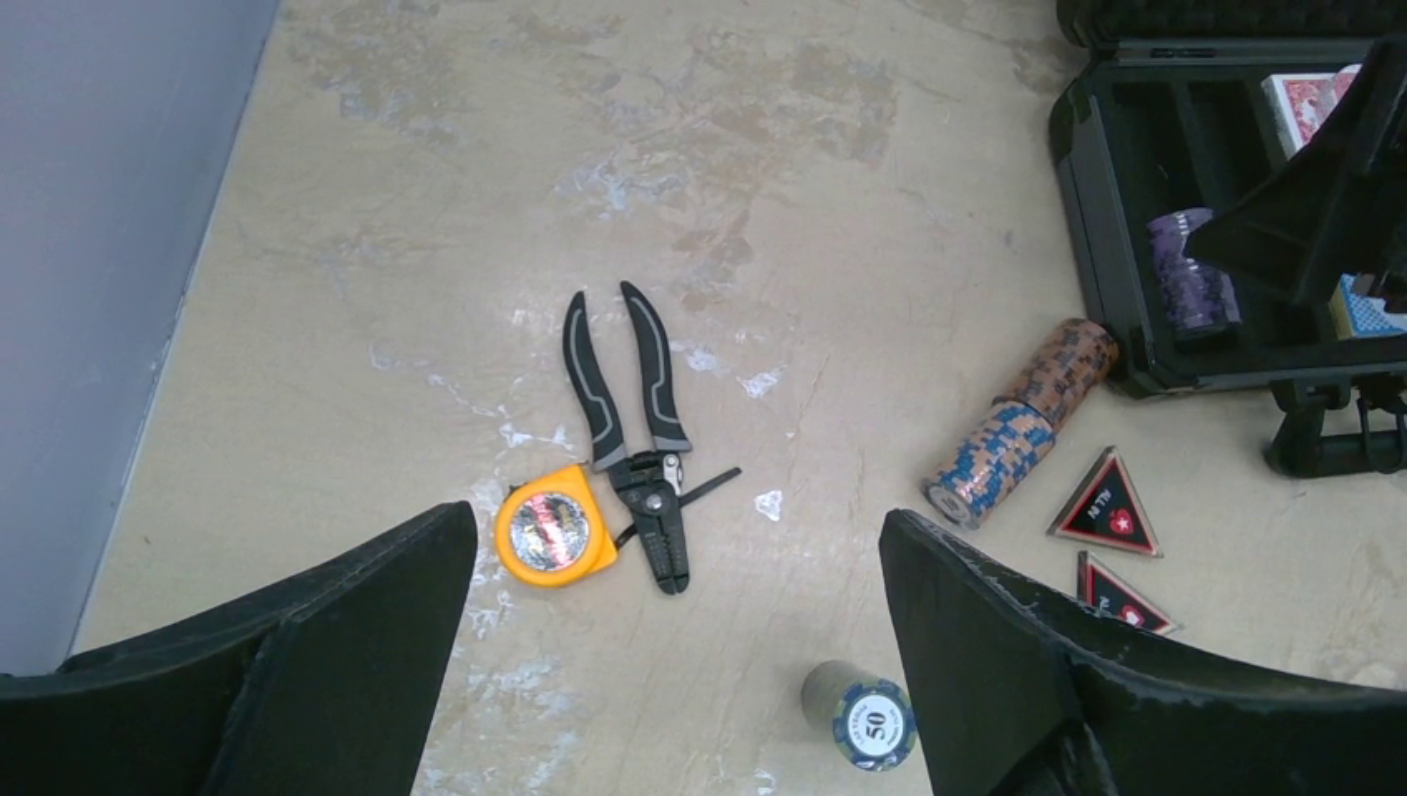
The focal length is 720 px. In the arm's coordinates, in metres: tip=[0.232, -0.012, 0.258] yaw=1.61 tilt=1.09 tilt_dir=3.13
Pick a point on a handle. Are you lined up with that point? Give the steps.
Handle: pixel (657, 373)
Going straight down, the gripper lands at: (652, 559)
Offset right in the picture ≈ 0.001 m
Offset up in the picture ≈ 0.102 m
Picture right, in the arm's axes = (cos(yaw), sin(yaw)) = (cos(1.61), sin(1.61)) = (-0.039, 0.999)
Picture up, in the arm's axes = (-sin(yaw), cos(yaw)) = (-0.999, -0.039)
Move = offset right * picture right + offset up * picture up = 0.001 * (-0.039, 0.999) + 0.102 * (-0.999, -0.039) = (-0.102, -0.003) m
Goal = tip + move = (0.232, -0.012) + (-0.102, -0.003) = (0.130, -0.015) m
Length of the move = sqrt((-0.102)^2 + (-0.003)^2) = 0.102 m
Lined up (within 0.02 m)? 0.102 >= 0.02, so no
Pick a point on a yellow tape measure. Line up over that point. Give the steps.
Yellow tape measure: pixel (555, 543)
Going straight down, the gripper lands at: (652, 559)
Offset right in the picture ≈ -0.051 m
Offset up in the picture ≈ 0.007 m
Picture right, in the arm's axes = (cos(yaw), sin(yaw)) = (cos(1.61), sin(1.61)) = (-0.039, 0.999)
Picture up, in the arm's axes = (-sin(yaw), cos(yaw)) = (-0.999, -0.039)
Move = offset right * picture right + offset up * picture up = -0.051 * (-0.039, 0.999) + 0.007 * (-0.999, -0.039) = (-0.005, -0.051) m
Goal = tip + move = (0.232, -0.012) + (-0.005, -0.051) = (0.227, -0.063) m
Length of the move = sqrt((-0.005)^2 + (-0.051)^2) = 0.051 m
Already lined up (within 0.02 m)? 0.051 >= 0.02, so no
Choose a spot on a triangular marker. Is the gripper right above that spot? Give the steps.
Triangular marker: pixel (1100, 518)
Going straight down, the gripper lands at: (652, 559)
Offset right in the picture ≈ 0.263 m
Offset up in the picture ≈ 0.025 m
Picture right, in the arm's axes = (cos(yaw), sin(yaw)) = (cos(1.61), sin(1.61)) = (-0.039, 0.999)
Picture up, in the arm's axes = (-sin(yaw), cos(yaw)) = (-0.999, -0.039)
Move = offset right * picture right + offset up * picture up = 0.263 * (-0.039, 0.999) + 0.025 * (-0.999, -0.039) = (-0.035, 0.262) m
Goal = tip + move = (0.232, -0.012) + (-0.035, 0.262) = (0.197, 0.250) m
Length of the move = sqrt((-0.035)^2 + 0.262^2) = 0.264 m
Lined up (within 0.02 m)? 0.264 >= 0.02, so no
